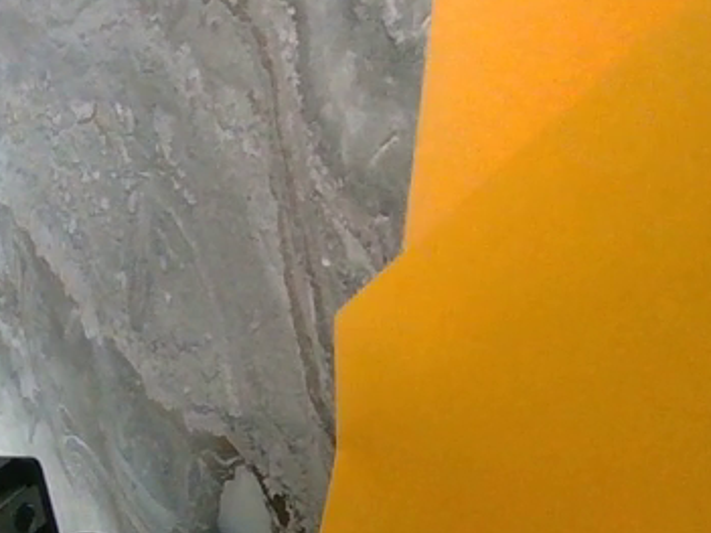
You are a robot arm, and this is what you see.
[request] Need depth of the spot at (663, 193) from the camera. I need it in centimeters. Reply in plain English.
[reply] The depth of the spot at (663, 193) is 6.7 cm.
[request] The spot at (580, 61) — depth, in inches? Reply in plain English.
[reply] The spot at (580, 61) has a depth from the camera of 3.1 in.
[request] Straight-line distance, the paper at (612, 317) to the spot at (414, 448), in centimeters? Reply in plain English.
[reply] The distance separating the paper at (612, 317) and the spot at (414, 448) is roughly 2.6 cm.
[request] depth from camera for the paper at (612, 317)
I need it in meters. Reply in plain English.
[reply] From the viewpoint of this photo, the paper at (612, 317) is 0.070 m away.
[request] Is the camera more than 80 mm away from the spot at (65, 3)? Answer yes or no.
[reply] Yes.
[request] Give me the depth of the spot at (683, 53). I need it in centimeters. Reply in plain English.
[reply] Along the camera's viewing axis, the spot at (683, 53) is 6.5 cm out.
